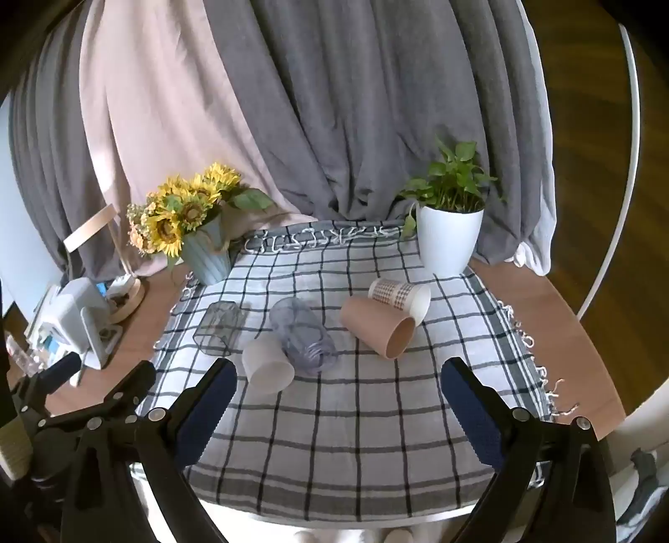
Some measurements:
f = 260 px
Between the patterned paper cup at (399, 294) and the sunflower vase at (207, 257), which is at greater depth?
the sunflower vase
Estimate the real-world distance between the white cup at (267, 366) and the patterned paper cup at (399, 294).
about 22.8 centimeters
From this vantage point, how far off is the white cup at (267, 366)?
about 32.4 centimeters
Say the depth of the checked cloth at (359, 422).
about 30.6 centimeters
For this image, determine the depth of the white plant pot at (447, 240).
about 44.8 centimeters
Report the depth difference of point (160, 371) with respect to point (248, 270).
about -22.1 centimeters
